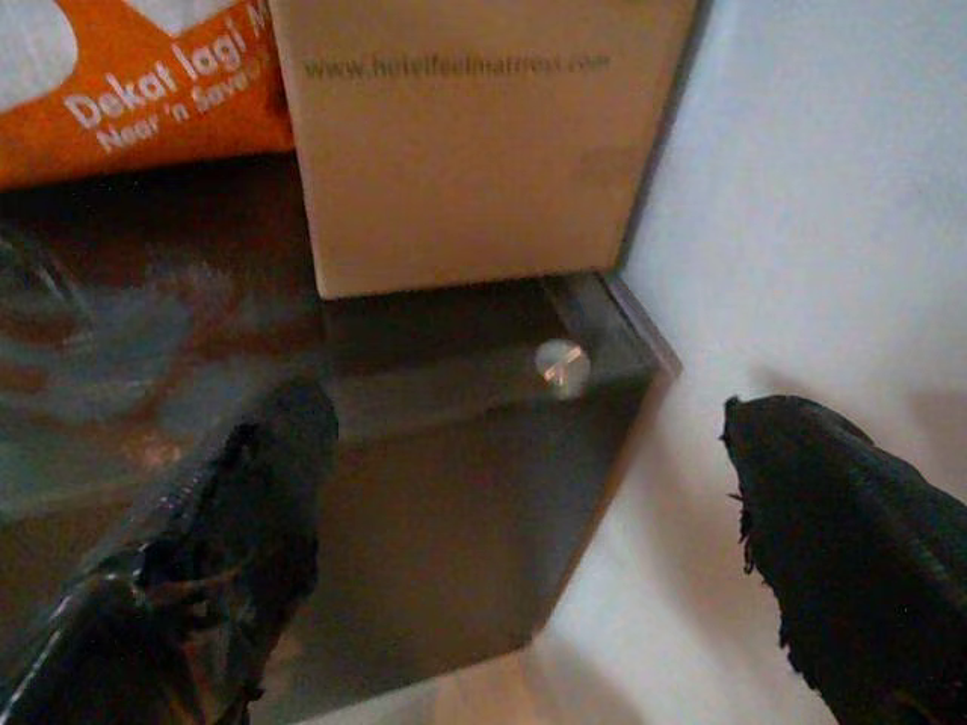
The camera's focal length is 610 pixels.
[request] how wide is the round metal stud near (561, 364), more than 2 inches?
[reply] No
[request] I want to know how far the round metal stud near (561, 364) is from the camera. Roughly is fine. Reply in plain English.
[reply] Roughly 12 inches.
